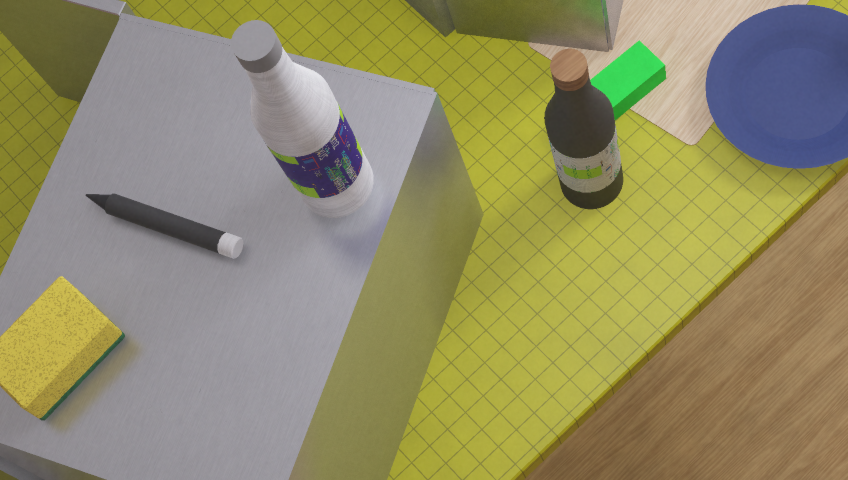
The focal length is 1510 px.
> Estimate the true distance between the spot at pixel column 473, row 13 and the spot at pixel column 532, row 145. [metres] Answer in JSON.
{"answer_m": 0.14}
> Estimate the true distance between the spot at pixel column 640, row 306 and the spot at pixel column 845, row 18. [metres] Answer in JSON.
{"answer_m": 0.34}
> Estimate the true distance between the bottle at column 582, row 134 and the marker at column 169, row 224. [metres] Answer in JSON.
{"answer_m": 0.36}
> Estimate the true distance between the sponge at column 54, row 348 and the spot at pixel column 768, row 39. [metres] Answer in JSON.
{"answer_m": 0.73}
> Estimate the true distance between the spot at pixel column 610, row 128 and the spot at pixel column 387, row 439. [metres] Answer in JSON.
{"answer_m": 0.33}
> From where this photo was taken, how far away is the marker at column 169, row 224, in metres? Answer in JSON.
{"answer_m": 1.18}
